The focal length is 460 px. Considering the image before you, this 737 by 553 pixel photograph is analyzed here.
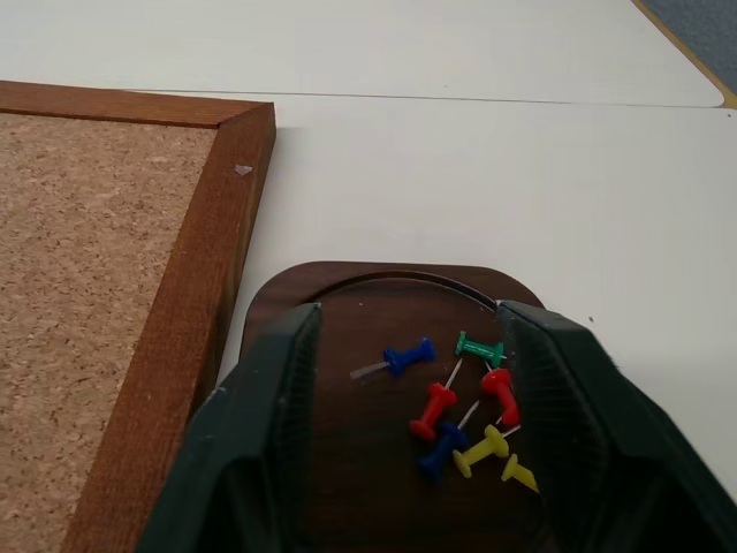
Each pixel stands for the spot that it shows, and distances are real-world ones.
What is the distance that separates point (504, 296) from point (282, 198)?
9.1 cm

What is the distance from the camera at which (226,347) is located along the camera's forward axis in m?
0.136

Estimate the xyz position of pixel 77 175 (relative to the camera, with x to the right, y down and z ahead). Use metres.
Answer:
(-0.102, -0.036, 0.162)

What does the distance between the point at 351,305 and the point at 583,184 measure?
0.426ft

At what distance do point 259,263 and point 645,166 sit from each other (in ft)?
0.619

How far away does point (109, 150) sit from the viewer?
170mm

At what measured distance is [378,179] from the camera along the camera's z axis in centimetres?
19.4

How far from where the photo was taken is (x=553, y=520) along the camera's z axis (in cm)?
7.4

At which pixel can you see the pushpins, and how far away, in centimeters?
(439, 403), 13.0 centimeters

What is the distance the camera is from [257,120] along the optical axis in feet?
0.606

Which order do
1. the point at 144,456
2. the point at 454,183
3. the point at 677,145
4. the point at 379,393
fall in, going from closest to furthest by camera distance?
the point at 144,456 < the point at 379,393 < the point at 454,183 < the point at 677,145

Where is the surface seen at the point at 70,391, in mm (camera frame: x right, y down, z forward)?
(-75, 30, 116)

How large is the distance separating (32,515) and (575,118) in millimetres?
266

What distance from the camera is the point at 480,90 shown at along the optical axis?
243mm

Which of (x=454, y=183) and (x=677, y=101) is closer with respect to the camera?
(x=454, y=183)

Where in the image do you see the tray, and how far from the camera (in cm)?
[379, 294], 14.8 cm

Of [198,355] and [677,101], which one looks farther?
[677,101]

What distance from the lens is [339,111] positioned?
0.219 meters

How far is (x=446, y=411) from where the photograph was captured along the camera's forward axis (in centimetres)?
13.1
